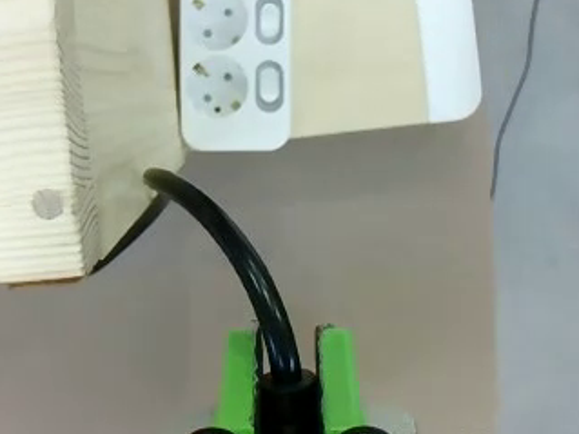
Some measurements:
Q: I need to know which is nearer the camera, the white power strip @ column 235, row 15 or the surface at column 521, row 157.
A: That's the white power strip @ column 235, row 15.
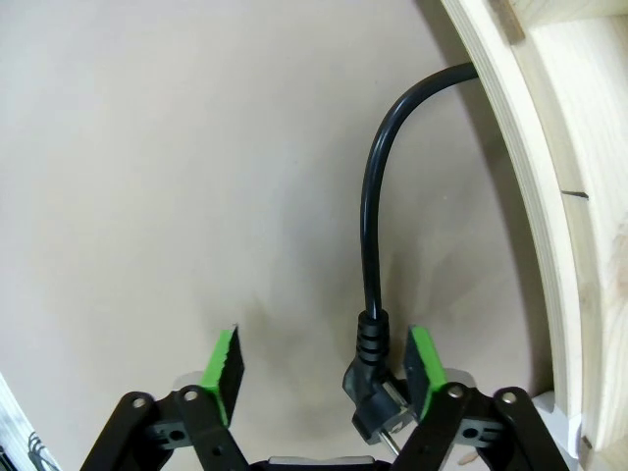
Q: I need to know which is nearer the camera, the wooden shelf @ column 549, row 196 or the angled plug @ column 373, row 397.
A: That's the wooden shelf.
